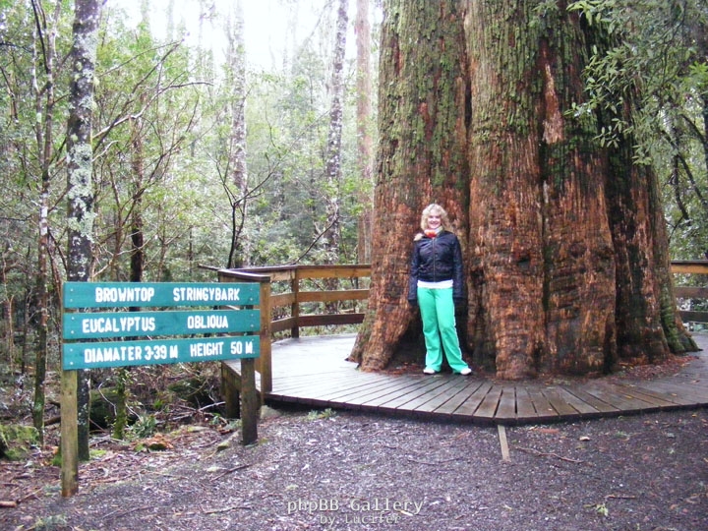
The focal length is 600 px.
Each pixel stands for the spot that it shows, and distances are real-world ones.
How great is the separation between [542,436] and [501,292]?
5.37 feet

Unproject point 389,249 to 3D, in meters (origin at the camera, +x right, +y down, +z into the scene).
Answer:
(0.37, -0.17, 6.21)

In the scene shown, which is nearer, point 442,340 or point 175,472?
point 175,472

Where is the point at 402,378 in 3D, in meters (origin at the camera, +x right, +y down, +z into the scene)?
(0.46, 1.07, 5.71)

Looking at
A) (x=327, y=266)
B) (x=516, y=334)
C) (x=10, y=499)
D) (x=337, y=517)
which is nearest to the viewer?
(x=337, y=517)

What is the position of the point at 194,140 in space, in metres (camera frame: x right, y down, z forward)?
(-2.71, -2.13, 10.18)

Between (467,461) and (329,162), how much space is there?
33.4 feet

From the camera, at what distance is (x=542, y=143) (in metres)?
5.64

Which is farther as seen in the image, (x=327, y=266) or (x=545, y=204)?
(x=327, y=266)

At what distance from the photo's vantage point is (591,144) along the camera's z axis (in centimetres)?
563

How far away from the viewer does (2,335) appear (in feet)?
37.1

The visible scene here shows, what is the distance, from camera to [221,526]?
3.22 meters

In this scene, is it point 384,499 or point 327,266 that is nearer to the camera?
point 384,499

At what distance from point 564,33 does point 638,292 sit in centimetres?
261

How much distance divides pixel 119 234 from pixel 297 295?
8.52ft

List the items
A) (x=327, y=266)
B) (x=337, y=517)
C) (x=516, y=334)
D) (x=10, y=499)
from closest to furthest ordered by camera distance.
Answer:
(x=337, y=517) < (x=10, y=499) < (x=516, y=334) < (x=327, y=266)

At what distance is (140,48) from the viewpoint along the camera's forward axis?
841 cm

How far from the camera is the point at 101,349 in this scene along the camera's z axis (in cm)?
379

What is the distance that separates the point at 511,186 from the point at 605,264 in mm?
1103

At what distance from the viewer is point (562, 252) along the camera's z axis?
18.0 feet

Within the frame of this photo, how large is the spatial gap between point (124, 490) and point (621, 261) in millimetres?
4861

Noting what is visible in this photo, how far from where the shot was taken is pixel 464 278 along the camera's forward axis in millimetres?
5891

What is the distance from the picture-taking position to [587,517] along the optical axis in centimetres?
308
